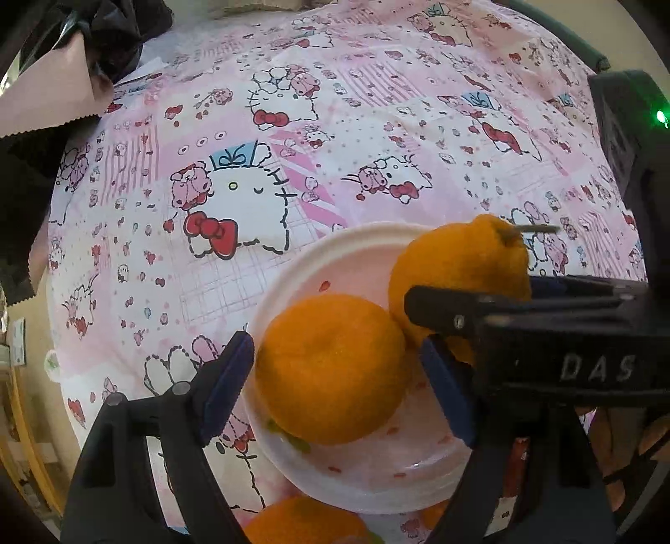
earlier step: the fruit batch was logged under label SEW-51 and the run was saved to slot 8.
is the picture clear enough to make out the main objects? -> yes, mostly sharp and well lit
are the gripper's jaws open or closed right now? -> open
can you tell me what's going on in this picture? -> a black gripper is reaching over a plate of orange fruit that sits on a pink hello kitty print cloth.
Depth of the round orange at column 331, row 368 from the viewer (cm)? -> 10.2
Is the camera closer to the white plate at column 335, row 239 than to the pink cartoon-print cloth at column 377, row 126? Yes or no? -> yes
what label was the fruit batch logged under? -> the fruit batch was logged under SEW-51.
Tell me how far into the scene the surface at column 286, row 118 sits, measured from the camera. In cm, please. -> 24.8
